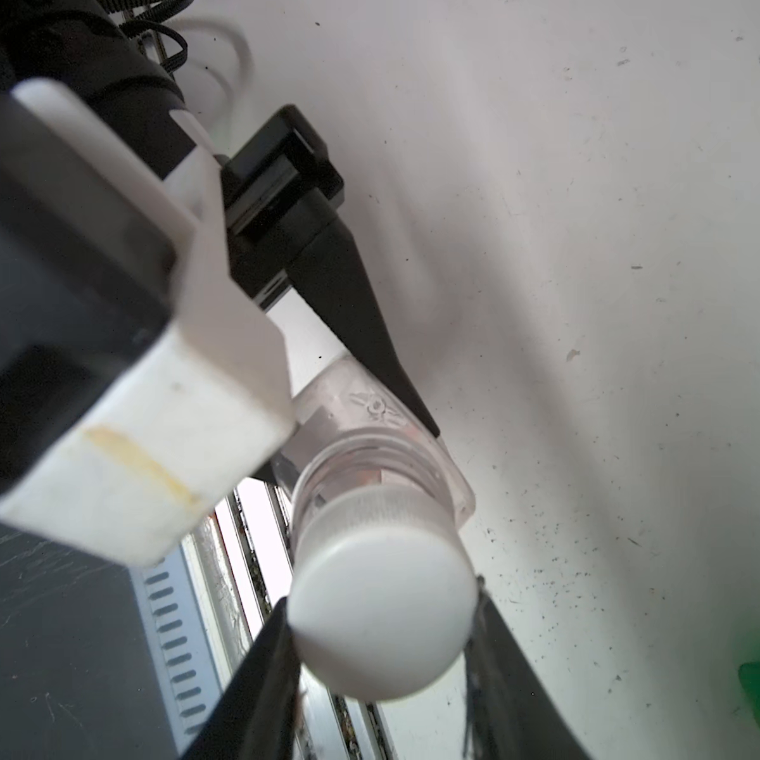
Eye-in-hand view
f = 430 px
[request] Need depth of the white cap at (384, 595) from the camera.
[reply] Roughly 8.0 centimetres
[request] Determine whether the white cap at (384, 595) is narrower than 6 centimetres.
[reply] Yes
